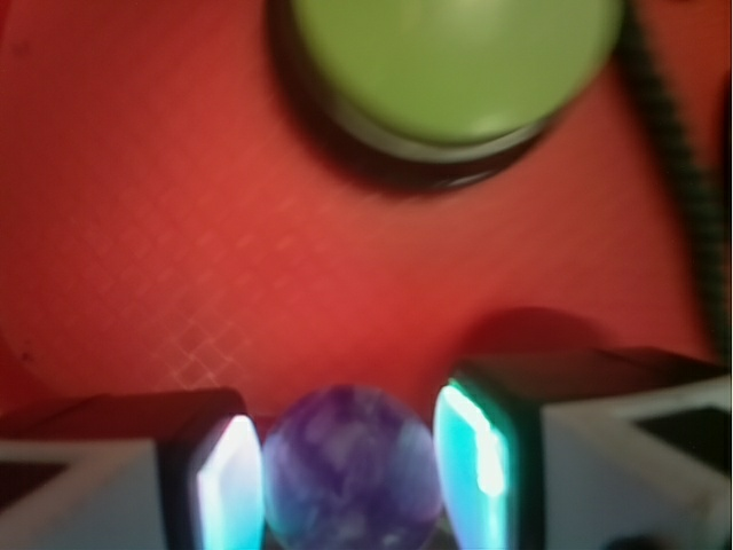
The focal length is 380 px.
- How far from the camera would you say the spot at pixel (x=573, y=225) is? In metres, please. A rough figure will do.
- about 0.11 metres
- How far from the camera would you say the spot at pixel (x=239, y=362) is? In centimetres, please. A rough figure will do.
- about 12 centimetres
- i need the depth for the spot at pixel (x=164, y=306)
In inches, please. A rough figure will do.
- about 4 inches
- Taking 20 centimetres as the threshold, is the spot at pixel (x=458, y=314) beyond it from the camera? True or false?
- false
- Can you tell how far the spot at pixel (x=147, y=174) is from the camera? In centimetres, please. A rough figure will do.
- about 10 centimetres
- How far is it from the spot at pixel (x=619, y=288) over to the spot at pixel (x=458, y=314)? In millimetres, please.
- about 55 millimetres
